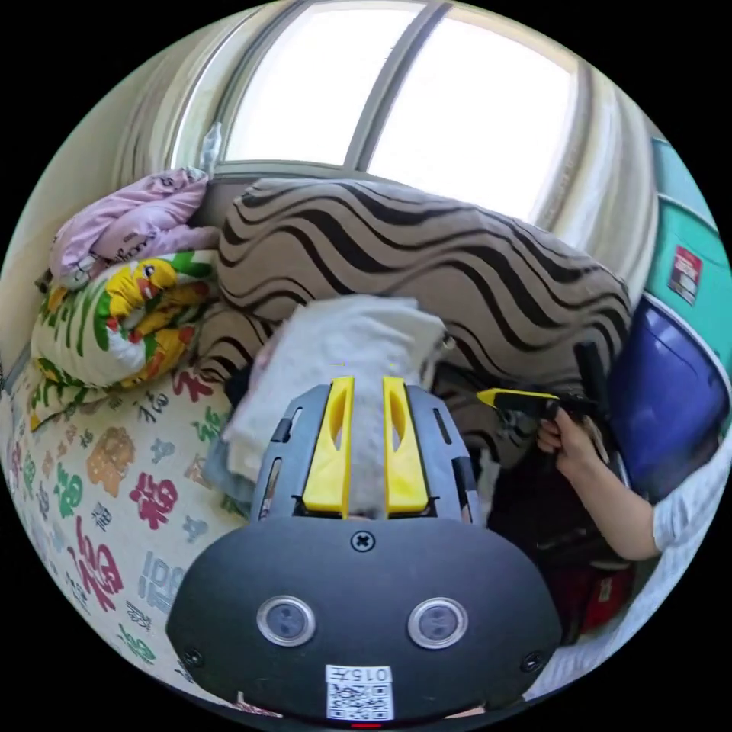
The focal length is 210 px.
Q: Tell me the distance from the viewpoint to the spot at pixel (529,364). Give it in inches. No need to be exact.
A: Approx. 11 in
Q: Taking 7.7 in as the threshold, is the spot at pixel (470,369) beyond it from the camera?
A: Yes
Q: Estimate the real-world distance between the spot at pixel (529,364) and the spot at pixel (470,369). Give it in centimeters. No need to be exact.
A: Approx. 9 cm
